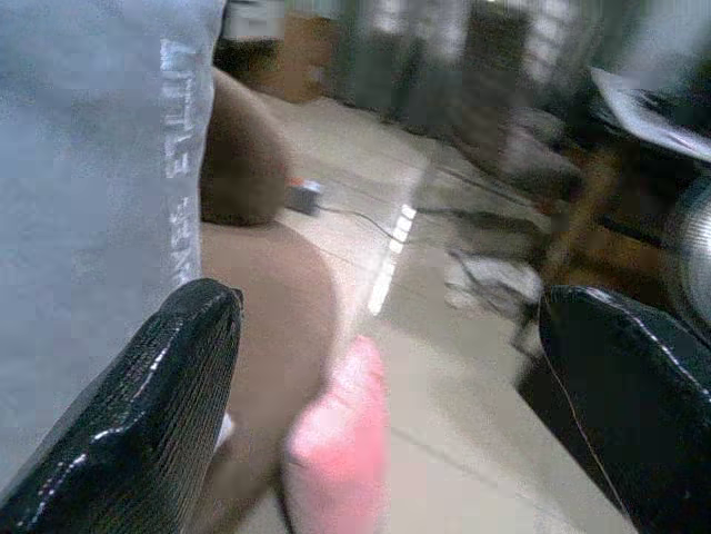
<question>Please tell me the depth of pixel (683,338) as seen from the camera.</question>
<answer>~7.0 centimeters</answer>
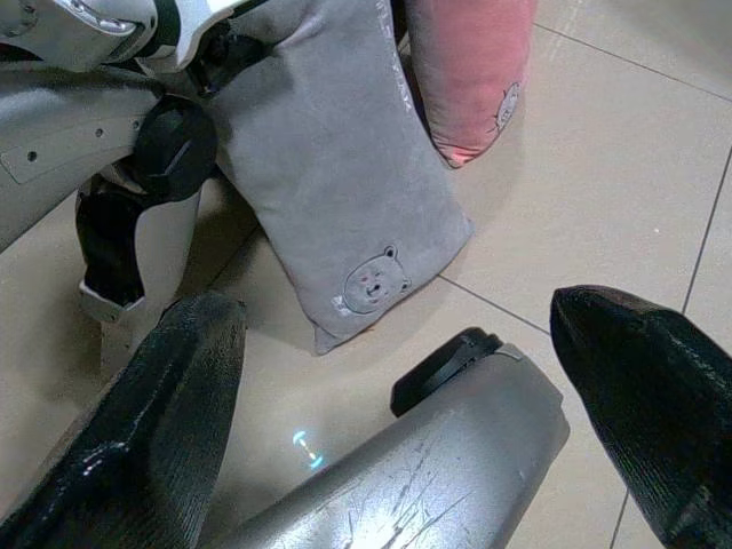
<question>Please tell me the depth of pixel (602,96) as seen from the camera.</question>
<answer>~76.7 centimeters</answer>
